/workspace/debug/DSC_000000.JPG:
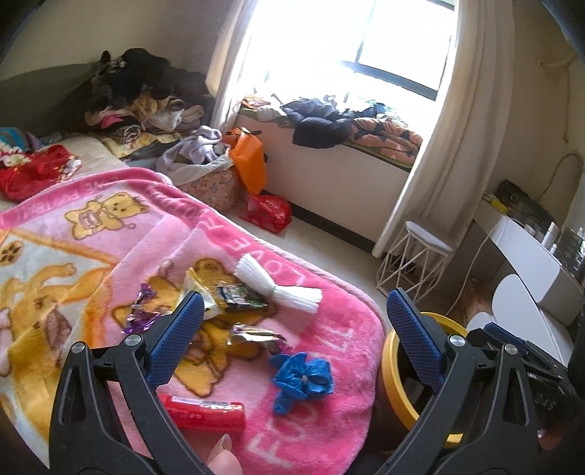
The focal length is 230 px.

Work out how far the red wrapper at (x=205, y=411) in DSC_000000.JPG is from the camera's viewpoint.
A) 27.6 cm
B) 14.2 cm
B)
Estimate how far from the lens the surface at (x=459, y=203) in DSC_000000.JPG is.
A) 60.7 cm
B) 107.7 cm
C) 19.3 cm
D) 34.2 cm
B)
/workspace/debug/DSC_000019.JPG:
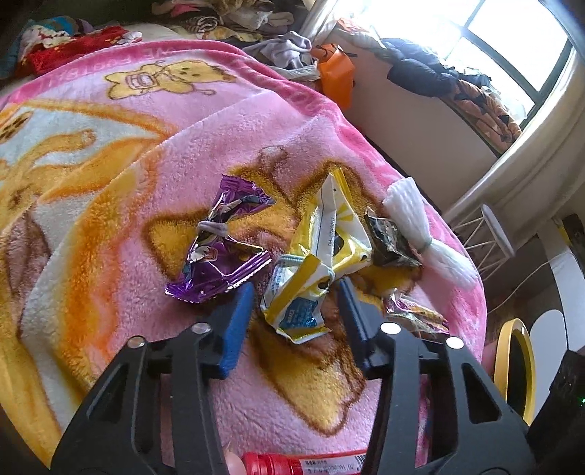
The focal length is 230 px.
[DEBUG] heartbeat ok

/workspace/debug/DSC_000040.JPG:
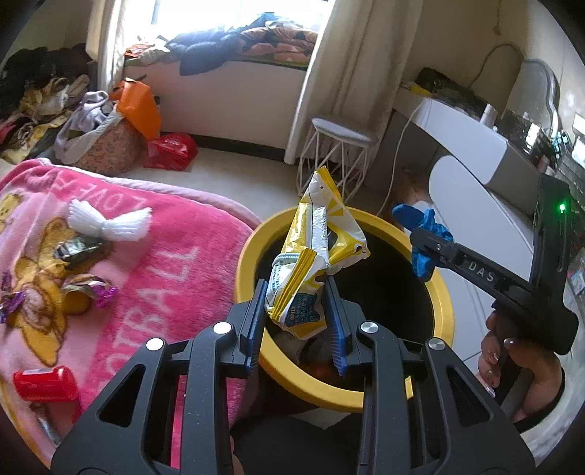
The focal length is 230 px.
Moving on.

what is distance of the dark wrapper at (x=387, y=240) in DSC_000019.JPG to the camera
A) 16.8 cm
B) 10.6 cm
A)
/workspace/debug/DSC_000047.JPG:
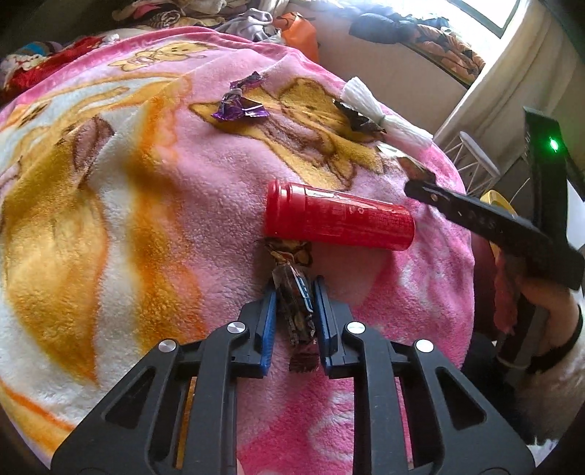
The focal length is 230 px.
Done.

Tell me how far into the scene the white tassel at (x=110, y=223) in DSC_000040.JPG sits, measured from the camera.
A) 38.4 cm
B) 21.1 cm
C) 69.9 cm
B)
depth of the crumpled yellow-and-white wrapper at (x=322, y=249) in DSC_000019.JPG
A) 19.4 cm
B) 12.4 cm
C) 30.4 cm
B)
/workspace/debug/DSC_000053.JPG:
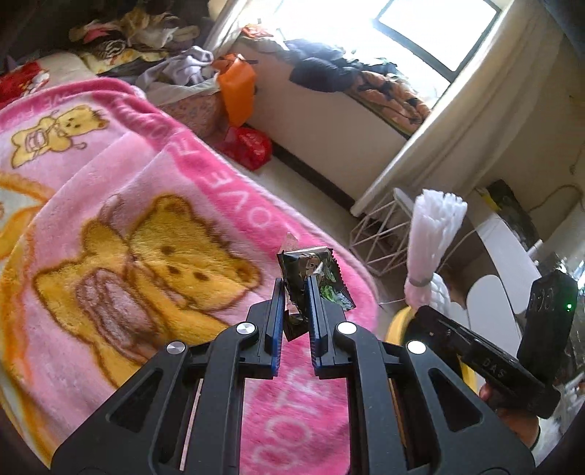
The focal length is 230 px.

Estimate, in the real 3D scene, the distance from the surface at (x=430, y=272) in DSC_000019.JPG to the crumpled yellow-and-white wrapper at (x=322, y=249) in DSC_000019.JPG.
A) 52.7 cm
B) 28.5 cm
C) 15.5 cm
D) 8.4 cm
C)
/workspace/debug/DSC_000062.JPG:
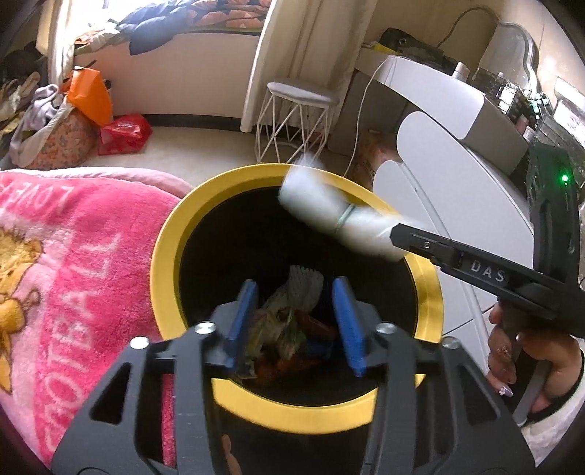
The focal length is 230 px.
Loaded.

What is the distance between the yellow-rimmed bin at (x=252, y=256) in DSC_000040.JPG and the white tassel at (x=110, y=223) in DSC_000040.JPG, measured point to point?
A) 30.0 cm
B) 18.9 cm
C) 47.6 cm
B)
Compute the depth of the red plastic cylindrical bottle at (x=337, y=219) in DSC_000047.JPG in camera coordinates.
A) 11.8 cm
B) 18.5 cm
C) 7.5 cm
A)
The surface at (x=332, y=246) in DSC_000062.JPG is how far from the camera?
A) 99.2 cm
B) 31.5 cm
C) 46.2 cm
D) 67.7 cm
B)
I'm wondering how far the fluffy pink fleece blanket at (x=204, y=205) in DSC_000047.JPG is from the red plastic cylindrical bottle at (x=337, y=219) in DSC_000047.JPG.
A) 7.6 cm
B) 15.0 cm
A)
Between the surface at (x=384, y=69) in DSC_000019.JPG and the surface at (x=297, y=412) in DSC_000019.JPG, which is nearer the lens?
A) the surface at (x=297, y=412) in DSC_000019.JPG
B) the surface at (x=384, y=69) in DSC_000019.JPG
A)
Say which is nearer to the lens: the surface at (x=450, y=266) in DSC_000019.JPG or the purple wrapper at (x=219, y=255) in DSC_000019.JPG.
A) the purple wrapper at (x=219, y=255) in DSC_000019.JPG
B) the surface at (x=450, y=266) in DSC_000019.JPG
A)
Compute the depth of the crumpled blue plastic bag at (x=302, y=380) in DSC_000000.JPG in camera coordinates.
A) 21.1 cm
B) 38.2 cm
A)
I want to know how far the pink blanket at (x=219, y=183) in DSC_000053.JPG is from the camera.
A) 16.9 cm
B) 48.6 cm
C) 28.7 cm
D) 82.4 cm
C)
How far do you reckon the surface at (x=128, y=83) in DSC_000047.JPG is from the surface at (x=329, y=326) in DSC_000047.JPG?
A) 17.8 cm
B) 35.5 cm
B)
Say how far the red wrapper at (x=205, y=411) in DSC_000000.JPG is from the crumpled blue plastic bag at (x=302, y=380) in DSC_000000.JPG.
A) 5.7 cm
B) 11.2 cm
B)
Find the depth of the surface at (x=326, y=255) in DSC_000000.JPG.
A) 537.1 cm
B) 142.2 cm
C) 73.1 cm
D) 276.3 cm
B)
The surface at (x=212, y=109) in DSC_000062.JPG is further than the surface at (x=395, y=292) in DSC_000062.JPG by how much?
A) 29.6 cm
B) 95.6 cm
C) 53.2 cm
B)
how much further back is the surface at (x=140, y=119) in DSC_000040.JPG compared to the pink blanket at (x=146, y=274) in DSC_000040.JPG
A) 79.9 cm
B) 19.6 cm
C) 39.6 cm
A)
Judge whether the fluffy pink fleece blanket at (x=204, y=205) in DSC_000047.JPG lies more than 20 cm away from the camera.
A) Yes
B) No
B)
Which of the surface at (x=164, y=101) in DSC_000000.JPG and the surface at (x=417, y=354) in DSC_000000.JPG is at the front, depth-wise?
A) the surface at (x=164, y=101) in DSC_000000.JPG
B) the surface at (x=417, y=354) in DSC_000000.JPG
B)
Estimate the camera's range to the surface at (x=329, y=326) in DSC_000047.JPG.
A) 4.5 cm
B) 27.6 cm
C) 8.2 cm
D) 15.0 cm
C)
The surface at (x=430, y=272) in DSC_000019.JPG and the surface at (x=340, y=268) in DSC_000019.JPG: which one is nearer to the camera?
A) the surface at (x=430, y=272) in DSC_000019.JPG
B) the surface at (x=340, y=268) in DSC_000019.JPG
B)
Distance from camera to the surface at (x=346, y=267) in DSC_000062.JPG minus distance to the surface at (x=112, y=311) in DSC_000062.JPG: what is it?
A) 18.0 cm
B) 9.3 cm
A)
